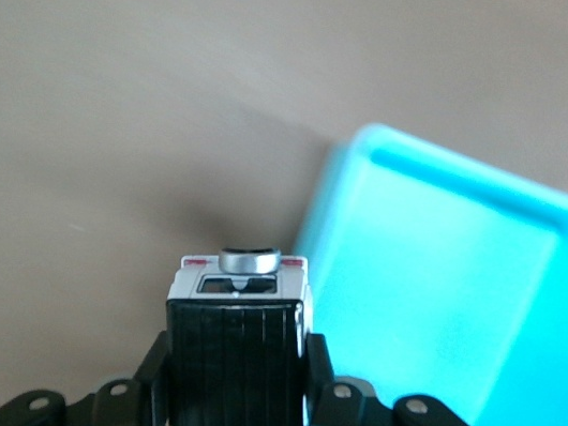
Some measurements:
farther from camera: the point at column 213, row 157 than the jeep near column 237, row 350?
Yep.

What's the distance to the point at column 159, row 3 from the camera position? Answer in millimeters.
307 mm.

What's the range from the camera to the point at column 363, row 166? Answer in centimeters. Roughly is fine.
35 cm.

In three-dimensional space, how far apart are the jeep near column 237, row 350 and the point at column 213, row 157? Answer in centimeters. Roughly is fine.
22 cm.

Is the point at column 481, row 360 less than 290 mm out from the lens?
Nope.

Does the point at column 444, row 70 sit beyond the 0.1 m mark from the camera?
Yep.

